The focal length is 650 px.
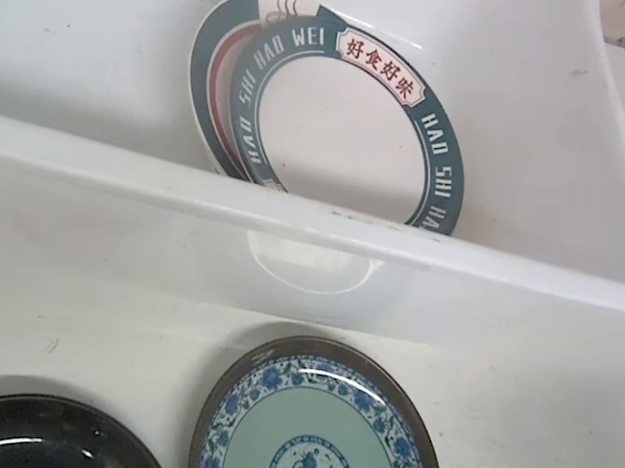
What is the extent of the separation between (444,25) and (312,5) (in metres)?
0.126

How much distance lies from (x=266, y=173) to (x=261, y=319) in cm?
8.5

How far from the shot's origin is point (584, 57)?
0.417m

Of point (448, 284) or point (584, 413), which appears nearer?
point (448, 284)

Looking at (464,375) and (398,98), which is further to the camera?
(398,98)

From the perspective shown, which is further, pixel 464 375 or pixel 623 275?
pixel 464 375

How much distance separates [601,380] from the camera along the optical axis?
19.61 inches

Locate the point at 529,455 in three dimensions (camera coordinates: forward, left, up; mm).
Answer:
(439, -142, -138)

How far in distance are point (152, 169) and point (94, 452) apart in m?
0.146

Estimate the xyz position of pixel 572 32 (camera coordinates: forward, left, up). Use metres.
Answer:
(0.433, -0.168, 0.124)

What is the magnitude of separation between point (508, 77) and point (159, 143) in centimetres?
25.4

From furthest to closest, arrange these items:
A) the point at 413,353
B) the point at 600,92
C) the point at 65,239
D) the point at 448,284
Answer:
1. the point at 413,353
2. the point at 600,92
3. the point at 448,284
4. the point at 65,239

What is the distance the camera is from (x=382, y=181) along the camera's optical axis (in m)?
0.459

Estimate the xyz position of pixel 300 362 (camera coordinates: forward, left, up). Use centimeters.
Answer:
(38.4, 0.8, -7.1)

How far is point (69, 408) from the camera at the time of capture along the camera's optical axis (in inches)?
12.07

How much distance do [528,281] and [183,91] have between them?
0.258 m

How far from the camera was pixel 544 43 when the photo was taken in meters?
0.452

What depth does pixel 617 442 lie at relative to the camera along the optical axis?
0.479 metres

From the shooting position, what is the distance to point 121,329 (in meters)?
0.351

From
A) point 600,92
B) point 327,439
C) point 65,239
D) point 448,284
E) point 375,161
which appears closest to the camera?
point 65,239

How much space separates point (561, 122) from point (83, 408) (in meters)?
0.326

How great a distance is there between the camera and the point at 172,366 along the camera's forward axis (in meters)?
0.355

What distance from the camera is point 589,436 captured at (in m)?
0.469
